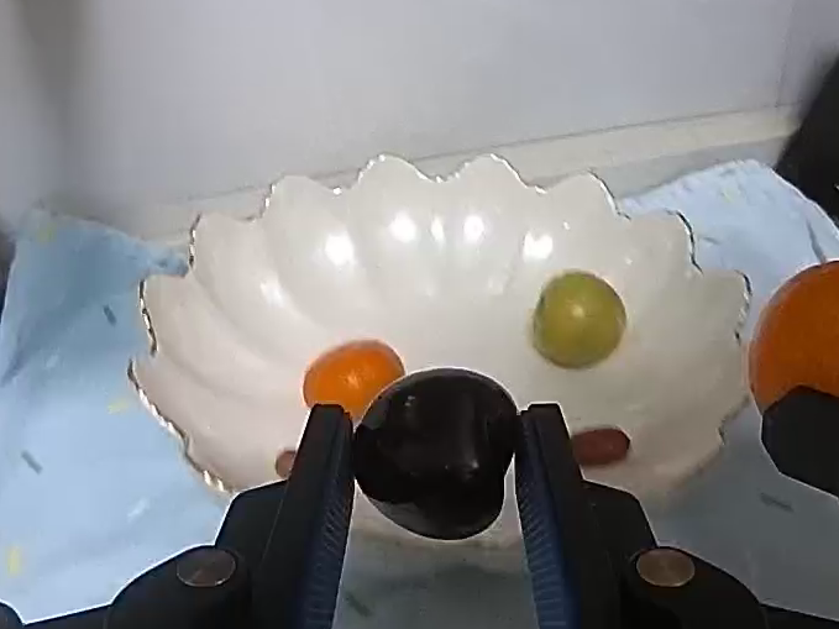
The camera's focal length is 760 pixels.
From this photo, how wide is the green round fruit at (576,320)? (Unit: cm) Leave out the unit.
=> 4.7
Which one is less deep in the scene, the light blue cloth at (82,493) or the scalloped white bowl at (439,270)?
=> light blue cloth
